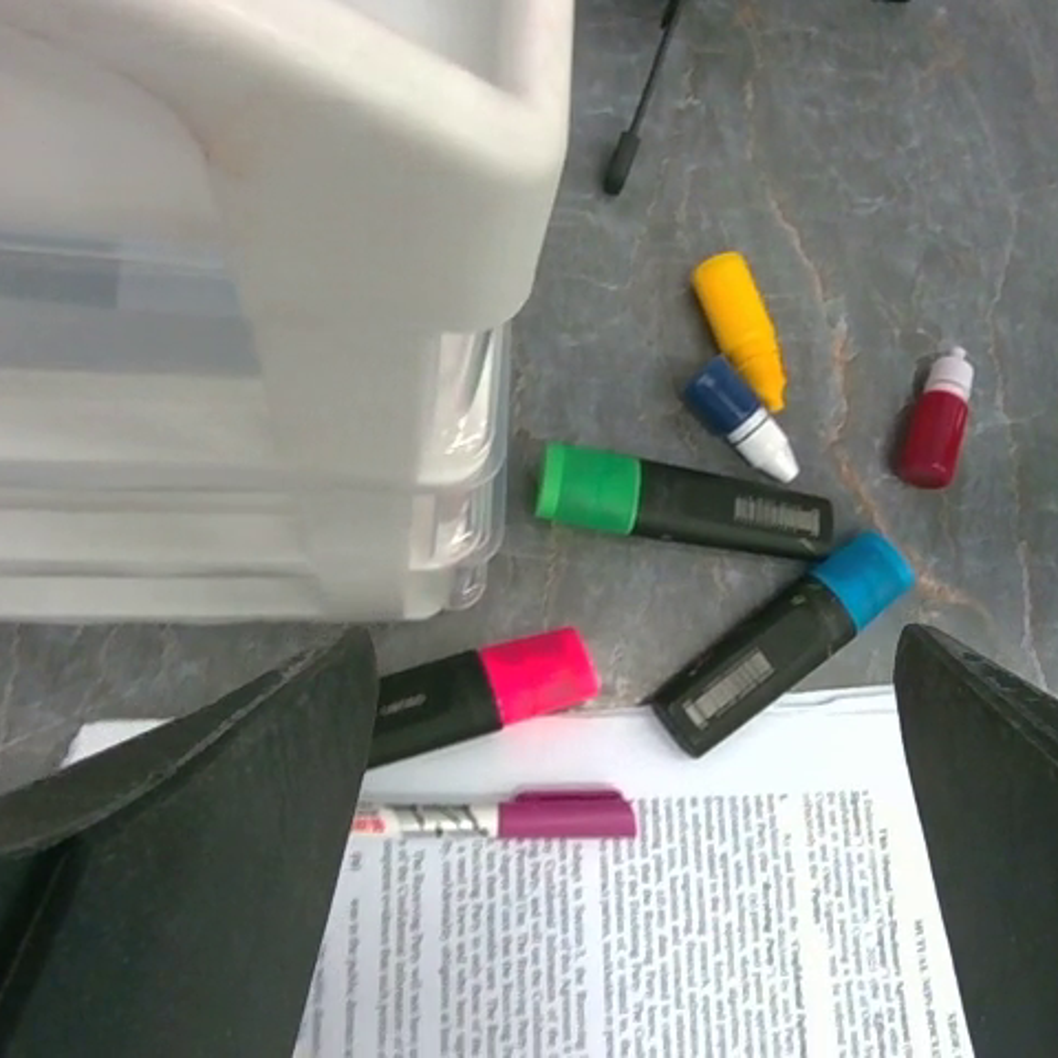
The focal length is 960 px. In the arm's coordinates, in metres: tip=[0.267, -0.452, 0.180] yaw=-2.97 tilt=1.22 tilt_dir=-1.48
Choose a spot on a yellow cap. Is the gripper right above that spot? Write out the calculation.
Yellow cap: at (719, 281)
Where the gripper would land: (533, 753)
Offset right in the picture ~ 0.062 m
Offset up in the picture ~ 0.170 m
Picture right, in the arm's axes = (cos(yaw), sin(yaw)) = (cos(-2.97), sin(-2.97)) = (-0.985, -0.171)
Picture up, in the arm's axes = (-sin(yaw), cos(yaw)) = (0.171, -0.985)
Move = offset right * picture right + offset up * picture up = 0.062 * (-0.985, -0.171) + 0.170 * (0.171, -0.985) = (-0.032, -0.178) m
Goal = tip + move = (0.267, -0.452) + (-0.032, -0.178) = (0.235, -0.630) m
Distance to move = sqrt((-0.032)**2 + (-0.178)**2) = 0.181 m
Lined up (within 0.02 m)? 0.181 >= 0.02, so no
